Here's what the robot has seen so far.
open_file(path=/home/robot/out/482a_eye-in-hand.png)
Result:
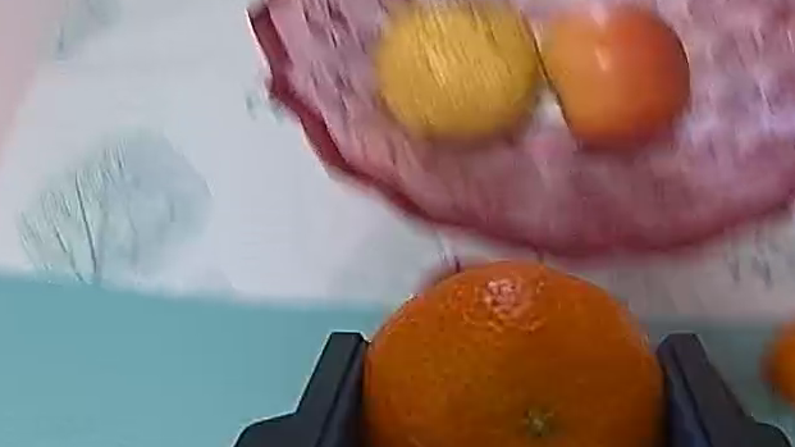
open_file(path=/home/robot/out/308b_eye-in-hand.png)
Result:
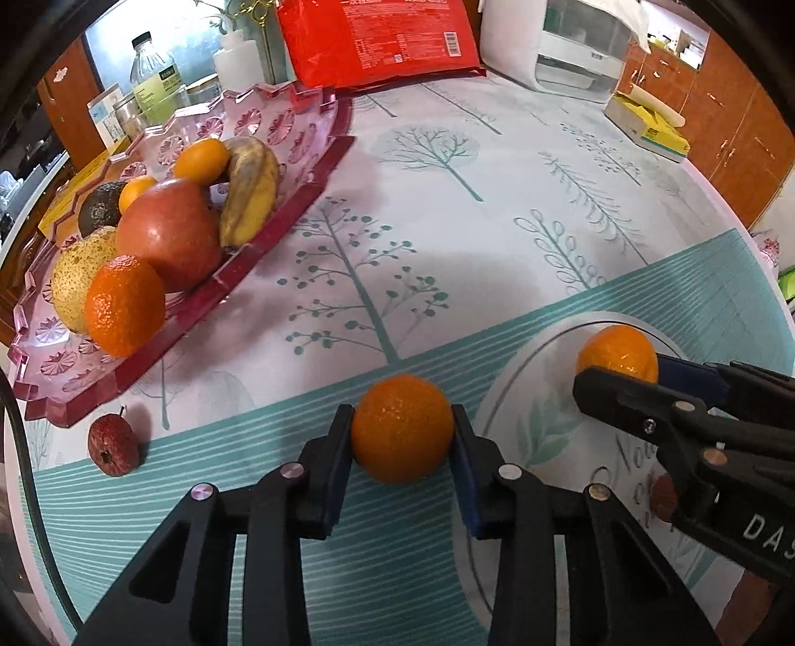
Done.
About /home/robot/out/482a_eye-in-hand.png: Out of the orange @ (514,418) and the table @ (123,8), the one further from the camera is the table.
